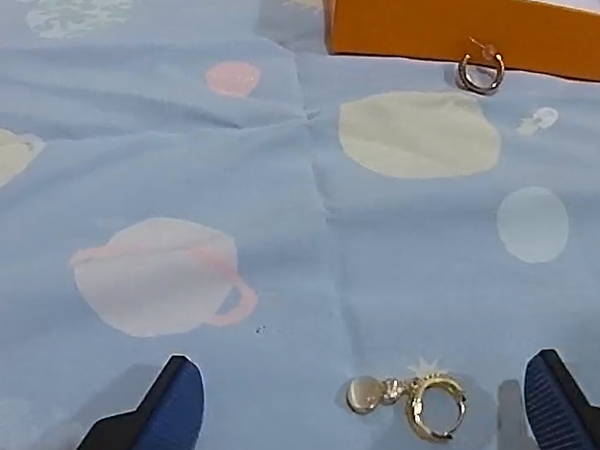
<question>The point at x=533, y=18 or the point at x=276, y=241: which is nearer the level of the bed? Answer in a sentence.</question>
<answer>The point at x=276, y=241 is lower.</answer>
